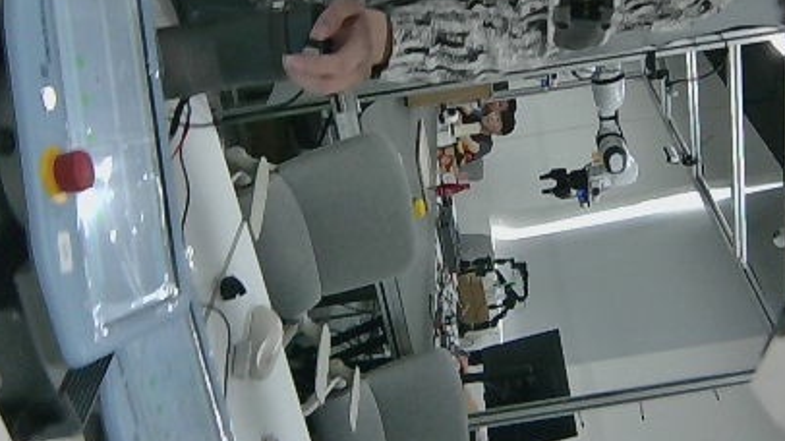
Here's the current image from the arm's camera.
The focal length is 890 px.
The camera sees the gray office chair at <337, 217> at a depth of 209 cm.
